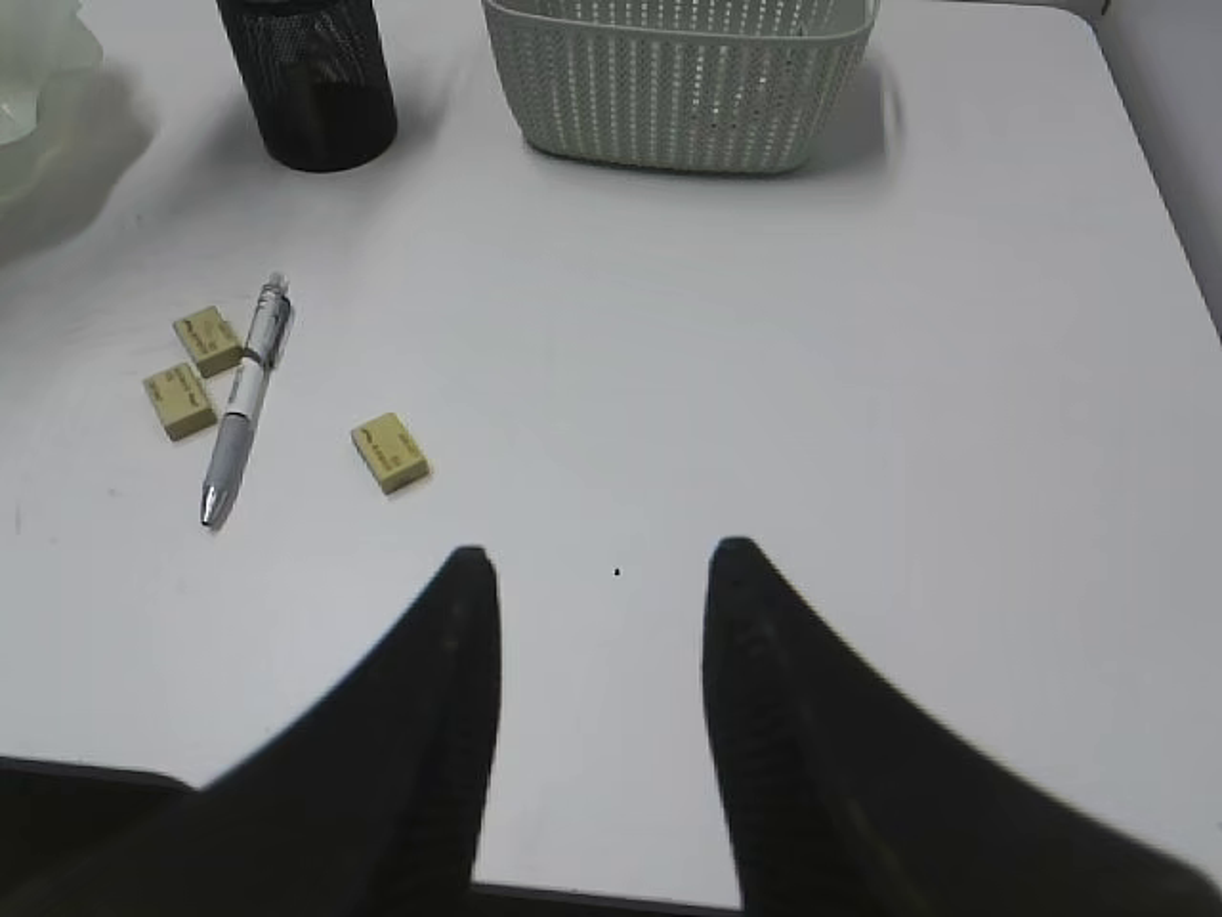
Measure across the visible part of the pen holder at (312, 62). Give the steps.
True size ≈ 7.3 cm
Opposite edges: (246, 92), (385, 63)
Apparent size = √((385 - 246)² + (92 - 63)²) = 142 px
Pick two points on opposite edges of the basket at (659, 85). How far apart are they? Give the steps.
True size ≈ 17.4 cm
Opposite edges: (503, 85), (844, 85)
Apparent size = 844 - 503 = 341 px
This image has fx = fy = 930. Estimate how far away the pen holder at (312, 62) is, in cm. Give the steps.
Depth = focal length · true size / apparent size = 930 · 7.3 / 142 = 47.8 cm
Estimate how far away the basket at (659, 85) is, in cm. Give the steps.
Depth = focal length · true size / apparent size = 930 · 17.4 / 341 = 47.5 cm
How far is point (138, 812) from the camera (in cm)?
31.3
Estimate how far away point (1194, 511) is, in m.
0.387
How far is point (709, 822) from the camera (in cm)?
31.2
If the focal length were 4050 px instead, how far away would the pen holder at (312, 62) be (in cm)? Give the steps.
Depth = focal length · true size / apparent size = 4050 · 7.3 / 142 = 208.2 cm
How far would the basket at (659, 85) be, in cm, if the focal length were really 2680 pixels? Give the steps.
Depth = focal length · true size / apparent size = 2680 · 17.4 / 341 = 136.8 cm
